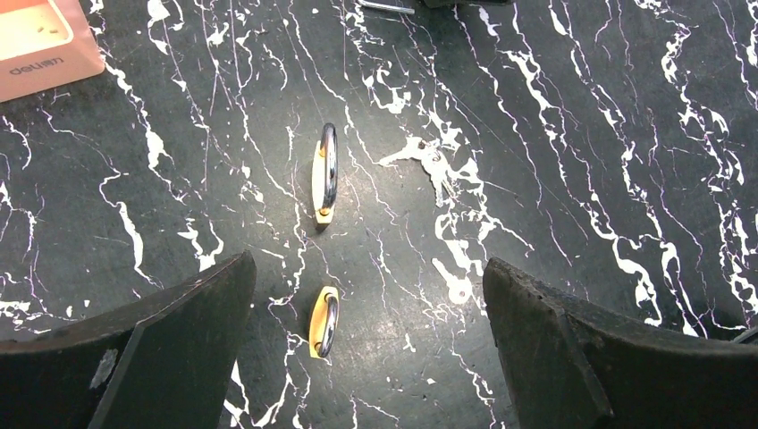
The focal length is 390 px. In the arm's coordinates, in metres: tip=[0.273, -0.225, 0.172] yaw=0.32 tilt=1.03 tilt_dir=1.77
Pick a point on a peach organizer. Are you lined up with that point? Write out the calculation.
Peach organizer: pixel (48, 46)
Going straight down, the gripper lands at: (330, 267)
Gap right in the image: about -0.184 m
Gap up in the image: about 0.137 m
Image right, in the arm's axes = (cos(yaw), sin(yaw)) = (cos(0.32), sin(0.32)) = (0.949, 0.315)
Image up, in the arm's axes = (-sin(yaw), cos(yaw)) = (-0.315, 0.949)
Move = gap right * image right + gap up * image up = -0.184 * (0.949, 0.315) + 0.137 * (-0.315, 0.949) = (-0.218, 0.072) m
New position = tip + move = (0.273, -0.225) + (-0.218, 0.072) = (0.055, -0.153) m
Distance to move = sqrt((-0.218)^2 + 0.072^2) = 0.230 m
Lined up (within 0.02 m)? 0.230 >= 0.02, so no
